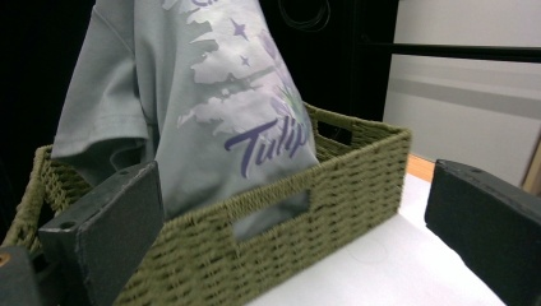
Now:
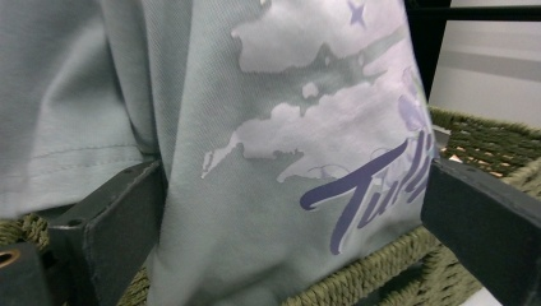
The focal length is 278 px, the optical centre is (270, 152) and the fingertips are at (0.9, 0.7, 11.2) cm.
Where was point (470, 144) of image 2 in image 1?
[362, 139]
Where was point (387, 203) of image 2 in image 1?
[272, 152]
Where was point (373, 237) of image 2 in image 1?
[268, 175]
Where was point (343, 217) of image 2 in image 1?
[246, 155]
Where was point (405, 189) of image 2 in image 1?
[284, 147]
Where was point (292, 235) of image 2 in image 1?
[222, 166]
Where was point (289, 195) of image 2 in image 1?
[218, 142]
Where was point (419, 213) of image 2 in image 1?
[299, 167]
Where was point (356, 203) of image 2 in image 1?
[251, 147]
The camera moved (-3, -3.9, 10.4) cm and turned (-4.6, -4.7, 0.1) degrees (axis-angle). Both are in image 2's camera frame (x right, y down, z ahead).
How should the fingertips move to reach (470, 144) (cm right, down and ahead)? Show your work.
Match in image 1: (362, 139)
Lens distortion: small
With the camera's turn undone = (362, 139) rotated by (4.6, 4.7, -0.1) degrees = (389, 116)
Parallax in x = 389 - 470 = -81 px
Pixels from centre = 389 - 270 = 119 px
Depth = (focal length * move right - pixels from centre * move ahead) / parallax = (278 * (-3) - 119 * 10.4) / (-81) = (-834 - 1237.6) / (-81) = -2071.6 / (-81) = 25.6 cm
Right of the camera ≈ 18.6 cm
Down from the camera ≈ -0.7 cm
Offset = (right, down, depth) - fingertips = (18.6, -0.7, 25.6) - (0.9, 0.7, 11.2) = (17.7, -1.4, 14.4) cm
Would closing now pinch that exact spot? no
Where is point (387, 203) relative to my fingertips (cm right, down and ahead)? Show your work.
Match in image 1: (272, 152)
Lens distortion: small
With the camera's turn undone = (272, 152) rotated by (4.6, 4.7, -0.1) degrees = (295, 130)
Parallax in x = 295 - 387 = -92 px
Pixels from centre = 295 - 270 = 25 px
Depth = (focal length * move right - pixels from centre * move ahead) / parallax = (278 * (-3) - 25 * 10.4) / (-92) = (-834 - 260) / (-92) = -1094 / (-92) = 11.9 cm
Right of the camera = (x - centre x) * depth / focal length = (387 - 270) * 11.9 / 278 = 5.0 cm
Down from the camera = (y - centre y) * depth / focal length = (203 - 152) * 11.9 / 278 = 2.2 cm
Offset = (right, down, depth) - fingertips = (5.0, 2.2, 11.9) - (0.9, 0.7, 11.2) = (4.1, 1.5, 0.7) cm
Would closing now pinch that exact spot? maybe
